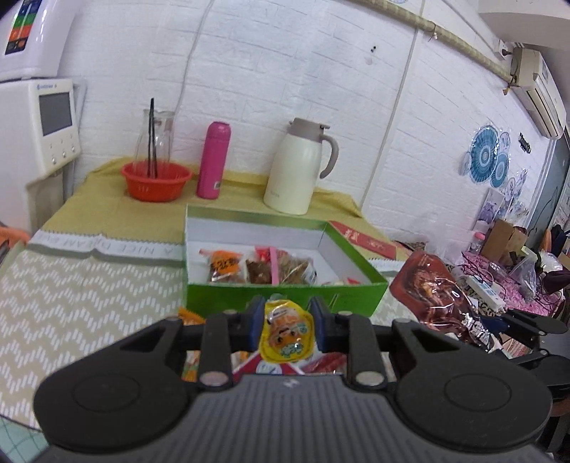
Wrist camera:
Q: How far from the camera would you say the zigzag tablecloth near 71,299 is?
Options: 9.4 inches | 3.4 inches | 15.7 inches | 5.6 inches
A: 9.4 inches
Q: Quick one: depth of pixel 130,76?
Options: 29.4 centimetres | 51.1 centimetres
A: 51.1 centimetres
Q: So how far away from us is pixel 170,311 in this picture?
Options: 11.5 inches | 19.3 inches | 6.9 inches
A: 11.5 inches
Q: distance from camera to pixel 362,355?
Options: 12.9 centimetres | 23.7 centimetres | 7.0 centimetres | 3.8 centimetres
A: 7.0 centimetres
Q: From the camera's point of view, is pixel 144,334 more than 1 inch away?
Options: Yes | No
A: Yes
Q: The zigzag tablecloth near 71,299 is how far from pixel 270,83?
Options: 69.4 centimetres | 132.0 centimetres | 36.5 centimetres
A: 69.4 centimetres
